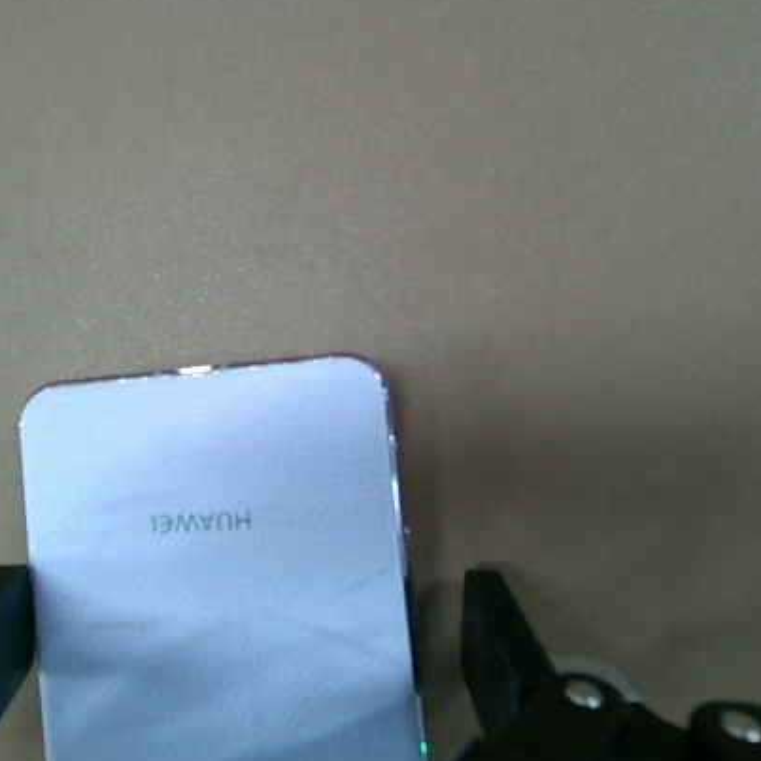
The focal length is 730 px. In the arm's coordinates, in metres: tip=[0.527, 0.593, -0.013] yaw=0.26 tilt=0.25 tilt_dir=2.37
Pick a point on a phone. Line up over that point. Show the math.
Phone: at (216, 525)
Where the gripper would land: (255, 588)
Error right in the image ≈ -0.002 m
Error up in the image ≈ 0.018 m
Image right, in the arm's axes = (cos(yaw), sin(yaw)) = (cos(0.26), sin(0.26)) = (0.966, 0.257)
Image up, in the arm's axes = (-sin(yaw), cos(yaw)) = (-0.257, 0.966)
Move = error right × image right + error up × image up = -0.002 × (0.966, 0.257) + 0.018 × (-0.257, 0.966) = (-0.007, 0.017) m
New position = tip + move = (0.527, 0.593) + (-0.007, 0.017) = (0.520, 0.610) m
Distance to move = √((-0.007)² + 0.017²) = 0.018 m
Lined up before moving (within 0.02 m)? 0.018 < 0.02, so yes
